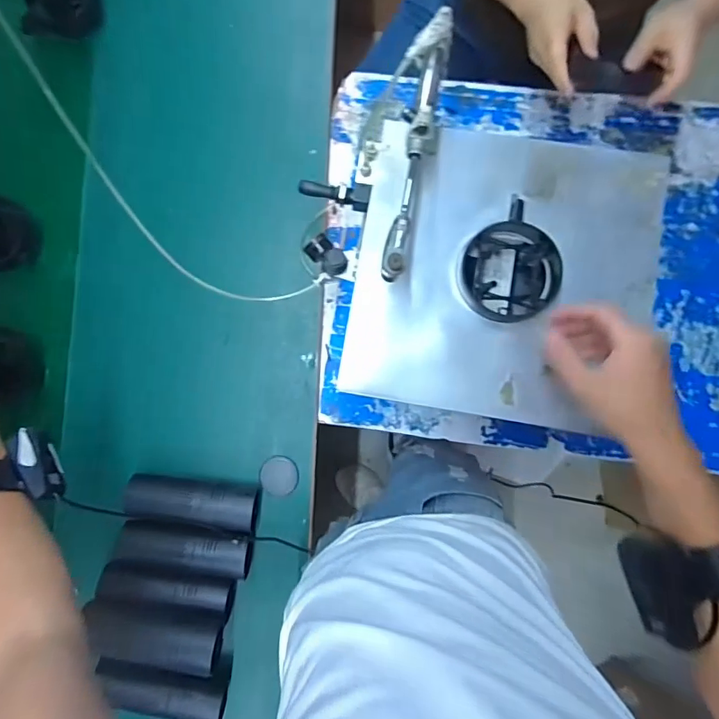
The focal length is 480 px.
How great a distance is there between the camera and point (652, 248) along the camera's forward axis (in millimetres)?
520

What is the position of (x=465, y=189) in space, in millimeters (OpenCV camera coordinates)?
(110, -185, 531)

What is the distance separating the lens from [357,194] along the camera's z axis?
570 mm

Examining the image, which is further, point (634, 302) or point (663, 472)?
point (634, 302)

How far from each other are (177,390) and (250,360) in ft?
0.362

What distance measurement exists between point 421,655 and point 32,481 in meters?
0.361

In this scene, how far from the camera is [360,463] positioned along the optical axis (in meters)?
1.346

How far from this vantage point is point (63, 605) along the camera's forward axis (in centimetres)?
36.9

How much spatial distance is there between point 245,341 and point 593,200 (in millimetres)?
450

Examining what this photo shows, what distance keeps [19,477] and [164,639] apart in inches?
10.95

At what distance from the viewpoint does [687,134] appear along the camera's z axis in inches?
27.84

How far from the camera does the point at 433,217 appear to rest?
0.524 meters

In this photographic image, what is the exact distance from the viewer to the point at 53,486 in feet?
1.394

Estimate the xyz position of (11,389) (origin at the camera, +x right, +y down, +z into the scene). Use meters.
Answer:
(-0.519, 0.045, 0.662)

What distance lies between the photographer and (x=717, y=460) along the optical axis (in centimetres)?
68.4

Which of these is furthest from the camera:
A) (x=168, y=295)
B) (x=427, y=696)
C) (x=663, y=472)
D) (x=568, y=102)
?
(x=568, y=102)

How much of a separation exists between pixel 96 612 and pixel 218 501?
187mm

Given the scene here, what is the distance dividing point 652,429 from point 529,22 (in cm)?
51.7

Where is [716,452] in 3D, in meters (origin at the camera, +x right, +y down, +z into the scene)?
(0.461, 0.121, 0.679)

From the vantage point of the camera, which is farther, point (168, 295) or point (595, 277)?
point (168, 295)

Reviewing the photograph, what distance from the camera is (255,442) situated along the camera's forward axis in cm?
65.3

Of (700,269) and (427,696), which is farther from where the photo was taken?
(700,269)

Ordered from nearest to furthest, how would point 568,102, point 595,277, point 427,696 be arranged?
point 427,696, point 595,277, point 568,102
